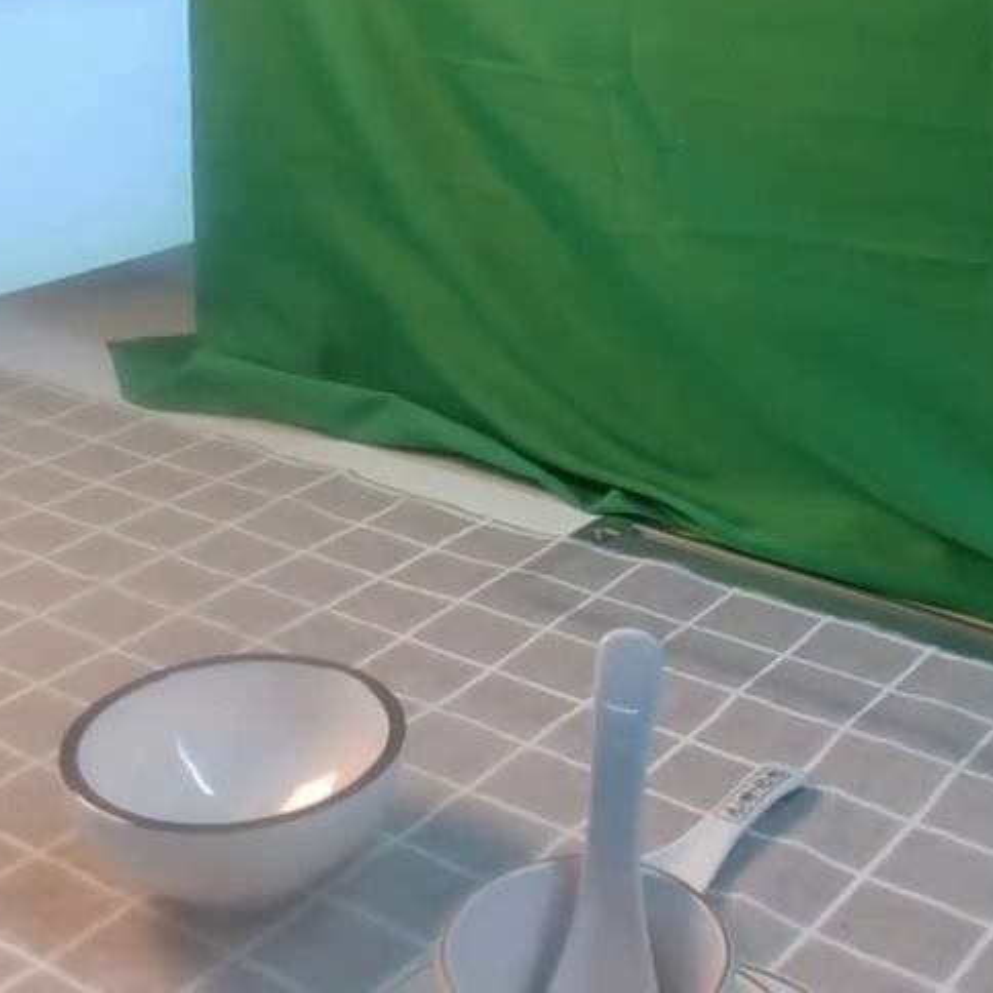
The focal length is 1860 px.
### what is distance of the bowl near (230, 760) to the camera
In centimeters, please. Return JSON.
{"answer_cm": 66.0}

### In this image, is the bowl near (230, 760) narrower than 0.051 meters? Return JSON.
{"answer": false}

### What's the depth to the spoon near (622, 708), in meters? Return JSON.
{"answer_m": 0.493}

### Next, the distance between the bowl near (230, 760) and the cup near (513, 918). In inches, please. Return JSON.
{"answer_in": 6.7}

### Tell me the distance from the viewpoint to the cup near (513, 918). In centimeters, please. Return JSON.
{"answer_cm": 53.0}

